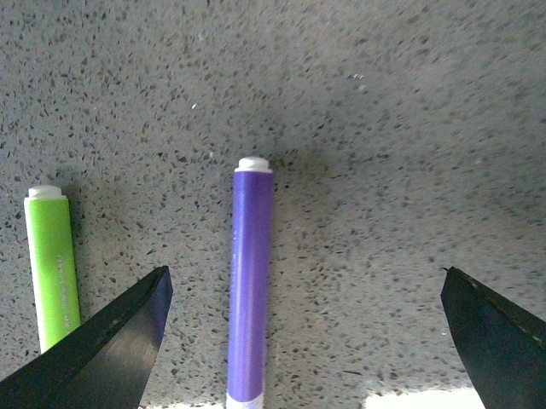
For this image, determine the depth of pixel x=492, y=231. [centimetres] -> 13.7 cm
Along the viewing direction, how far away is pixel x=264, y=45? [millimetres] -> 139 mm
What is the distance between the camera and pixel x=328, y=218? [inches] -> 5.5 in
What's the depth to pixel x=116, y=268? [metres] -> 0.146 m
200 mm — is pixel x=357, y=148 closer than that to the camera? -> yes
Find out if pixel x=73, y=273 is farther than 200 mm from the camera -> no
